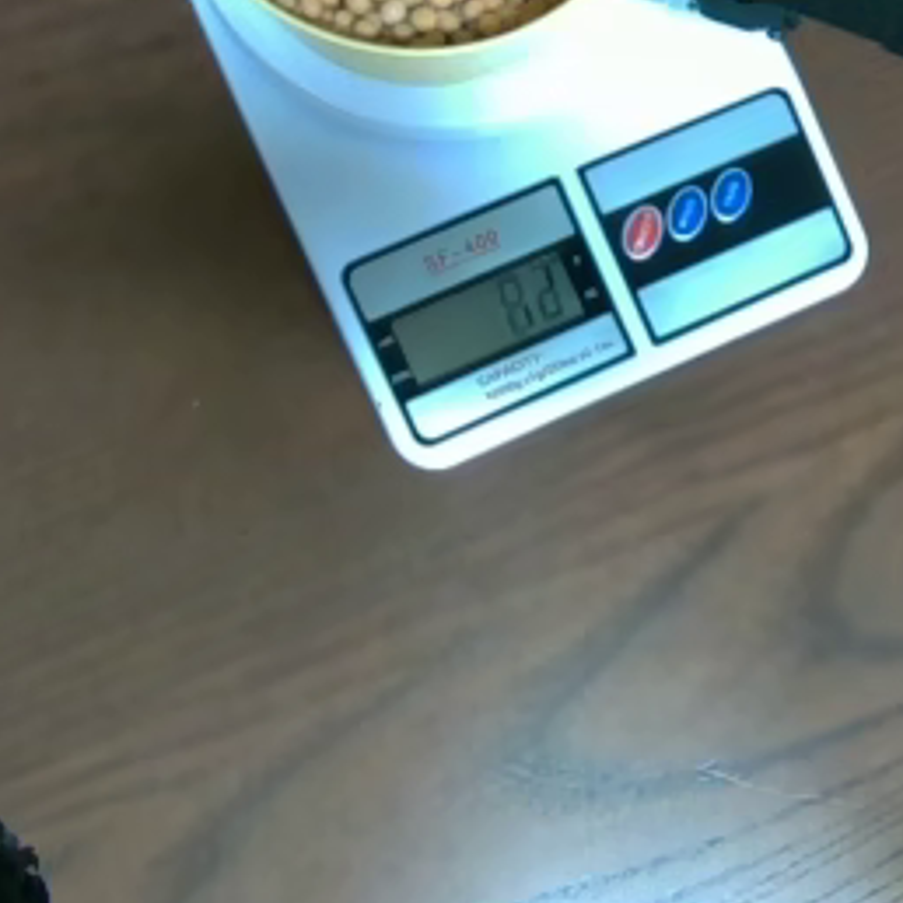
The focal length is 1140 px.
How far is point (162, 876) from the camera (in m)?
0.314
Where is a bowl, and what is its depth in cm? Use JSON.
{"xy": [439, 71], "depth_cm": 29.0}
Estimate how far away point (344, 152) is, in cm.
31.5
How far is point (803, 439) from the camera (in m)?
0.346
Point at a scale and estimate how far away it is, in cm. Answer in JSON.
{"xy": [572, 215], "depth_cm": 32.5}
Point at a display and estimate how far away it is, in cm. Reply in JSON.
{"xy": [519, 302], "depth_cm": 32.3}
